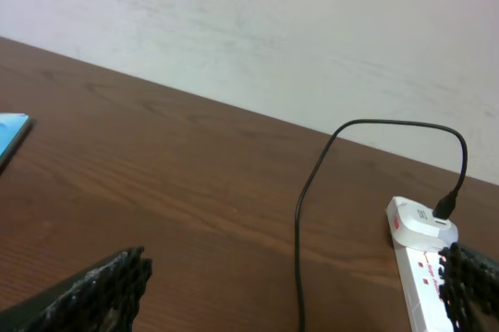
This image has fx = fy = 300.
Question: Say how far the tool tip is from the white adapter seen at (422,233). [millimetres] Number only.
Answer: 282

